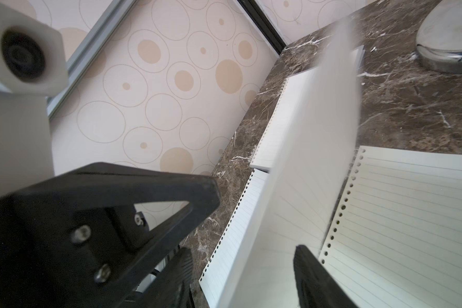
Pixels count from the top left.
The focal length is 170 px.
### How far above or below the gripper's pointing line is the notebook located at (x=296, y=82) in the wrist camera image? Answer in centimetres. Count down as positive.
-4.3

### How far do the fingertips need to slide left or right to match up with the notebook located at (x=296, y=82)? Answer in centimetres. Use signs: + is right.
+13.2

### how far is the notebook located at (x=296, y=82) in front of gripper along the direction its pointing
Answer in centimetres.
40.6

